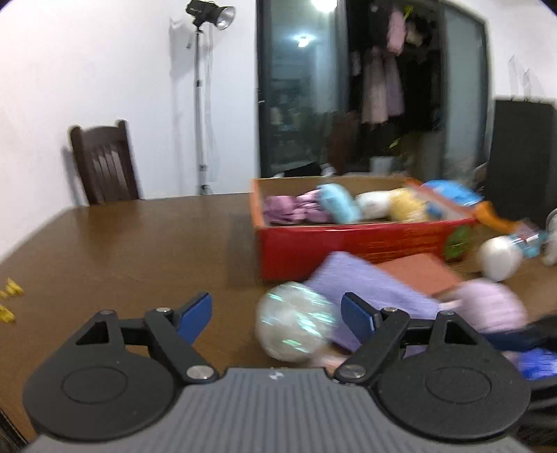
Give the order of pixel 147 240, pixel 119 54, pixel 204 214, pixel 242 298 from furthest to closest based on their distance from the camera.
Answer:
pixel 119 54 > pixel 204 214 > pixel 147 240 > pixel 242 298

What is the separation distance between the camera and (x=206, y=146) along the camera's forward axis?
1.71 meters

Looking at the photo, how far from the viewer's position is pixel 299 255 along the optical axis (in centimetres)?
29.3

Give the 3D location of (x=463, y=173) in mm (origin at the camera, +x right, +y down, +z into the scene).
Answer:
(1871, -590, 2080)

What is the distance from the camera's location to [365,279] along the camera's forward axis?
0.23 m

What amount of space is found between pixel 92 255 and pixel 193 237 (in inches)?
7.19

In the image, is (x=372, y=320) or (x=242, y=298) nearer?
(x=372, y=320)

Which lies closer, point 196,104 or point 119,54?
point 119,54

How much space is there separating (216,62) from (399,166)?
299.4 cm

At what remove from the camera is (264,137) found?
1804 mm

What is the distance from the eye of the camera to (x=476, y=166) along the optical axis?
2028mm

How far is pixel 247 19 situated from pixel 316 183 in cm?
167.6

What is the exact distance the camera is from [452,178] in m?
2.10

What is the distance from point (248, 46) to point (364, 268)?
1.82m

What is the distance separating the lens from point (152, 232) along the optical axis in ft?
1.41

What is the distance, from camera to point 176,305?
0.26 m

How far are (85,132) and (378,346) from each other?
83.9 centimetres

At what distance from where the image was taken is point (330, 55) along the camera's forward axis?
5.365ft

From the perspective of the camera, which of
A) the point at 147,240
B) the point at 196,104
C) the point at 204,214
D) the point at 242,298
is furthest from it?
the point at 196,104

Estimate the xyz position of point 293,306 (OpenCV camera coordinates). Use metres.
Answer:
(0.012, 0.054, 0.185)

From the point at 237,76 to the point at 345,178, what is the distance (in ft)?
4.85

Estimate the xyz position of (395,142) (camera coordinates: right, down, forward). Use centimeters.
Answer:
(172.0, -130.8, 335.2)

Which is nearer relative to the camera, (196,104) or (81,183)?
(81,183)
